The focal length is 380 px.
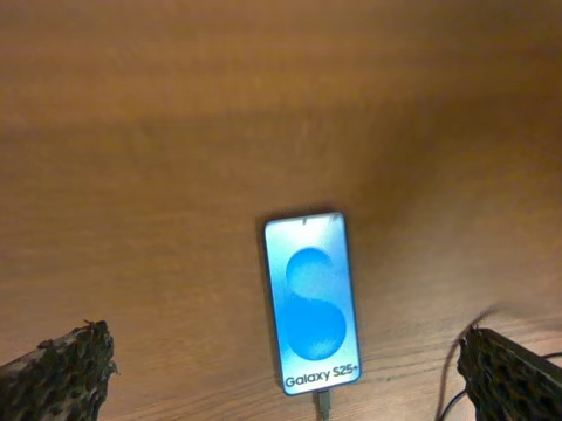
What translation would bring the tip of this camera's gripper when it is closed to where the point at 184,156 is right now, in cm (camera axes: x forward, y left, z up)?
(23.1, 8.4, 8.0)

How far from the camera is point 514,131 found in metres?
0.391

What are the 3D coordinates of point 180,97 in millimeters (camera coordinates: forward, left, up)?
(325, 85, 96)

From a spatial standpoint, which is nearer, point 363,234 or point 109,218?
point 109,218

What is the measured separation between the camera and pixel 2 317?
300 millimetres

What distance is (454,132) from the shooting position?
37.7cm

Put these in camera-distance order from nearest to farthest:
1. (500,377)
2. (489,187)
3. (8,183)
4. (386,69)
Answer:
(500,377)
(8,183)
(386,69)
(489,187)

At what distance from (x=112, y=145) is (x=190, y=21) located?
124 mm

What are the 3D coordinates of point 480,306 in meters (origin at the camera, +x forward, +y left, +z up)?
(0.383, -0.206, -0.100)

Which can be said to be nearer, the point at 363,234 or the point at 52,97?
the point at 52,97

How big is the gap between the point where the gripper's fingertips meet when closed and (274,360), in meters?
0.267

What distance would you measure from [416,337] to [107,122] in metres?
0.343

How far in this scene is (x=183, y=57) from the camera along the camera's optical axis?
1.066 feet

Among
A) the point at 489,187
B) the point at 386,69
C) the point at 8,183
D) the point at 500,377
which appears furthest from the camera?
the point at 489,187

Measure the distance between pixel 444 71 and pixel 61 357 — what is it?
39.8 centimetres

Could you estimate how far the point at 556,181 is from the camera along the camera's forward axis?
401mm

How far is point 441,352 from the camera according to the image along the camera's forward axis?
375 mm

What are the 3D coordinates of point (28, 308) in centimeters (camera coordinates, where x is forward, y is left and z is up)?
(30.4, 19.9, -7.7)

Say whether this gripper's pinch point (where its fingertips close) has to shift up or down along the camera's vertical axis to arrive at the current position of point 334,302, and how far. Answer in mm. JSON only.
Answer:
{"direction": "down", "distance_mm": 49}

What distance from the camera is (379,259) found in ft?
1.186

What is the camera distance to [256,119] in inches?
13.30

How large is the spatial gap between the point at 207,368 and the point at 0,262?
0.185m

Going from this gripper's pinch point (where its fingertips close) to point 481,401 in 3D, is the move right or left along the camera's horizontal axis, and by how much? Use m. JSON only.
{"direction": "right", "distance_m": 0.044}

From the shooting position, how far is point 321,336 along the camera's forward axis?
34.0cm

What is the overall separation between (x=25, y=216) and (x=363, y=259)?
0.288 meters

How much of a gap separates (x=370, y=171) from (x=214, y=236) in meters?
0.157

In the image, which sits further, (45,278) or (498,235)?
(498,235)
